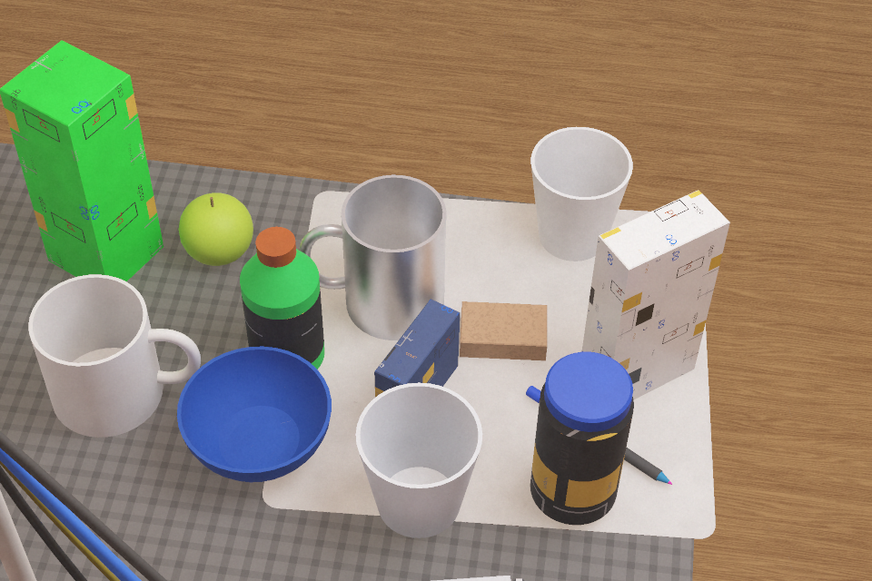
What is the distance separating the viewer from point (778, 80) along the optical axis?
8.127 feet

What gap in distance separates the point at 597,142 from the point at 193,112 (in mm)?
1260

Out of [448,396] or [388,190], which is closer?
[448,396]

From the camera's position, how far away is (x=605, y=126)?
94.58 inches

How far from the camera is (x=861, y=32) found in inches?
100.66

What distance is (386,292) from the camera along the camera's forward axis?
1.198 meters

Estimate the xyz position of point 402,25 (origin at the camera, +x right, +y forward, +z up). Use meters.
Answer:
(-0.057, 2.554, 0.453)

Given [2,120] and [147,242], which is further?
[2,120]

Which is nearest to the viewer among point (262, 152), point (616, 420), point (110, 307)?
point (616, 420)

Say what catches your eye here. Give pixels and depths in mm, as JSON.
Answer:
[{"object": "cup", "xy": [419, 453], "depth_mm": 1151}]

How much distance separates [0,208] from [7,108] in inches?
8.01

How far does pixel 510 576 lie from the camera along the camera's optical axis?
106.7 cm

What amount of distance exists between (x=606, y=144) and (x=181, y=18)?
144.8 centimetres

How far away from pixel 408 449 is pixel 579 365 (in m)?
0.167

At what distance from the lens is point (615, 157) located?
50.24 inches

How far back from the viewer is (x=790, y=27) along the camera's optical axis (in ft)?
8.406

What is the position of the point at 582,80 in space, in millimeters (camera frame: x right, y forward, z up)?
(243, 2471, 348)

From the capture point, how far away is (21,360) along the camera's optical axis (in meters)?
1.228
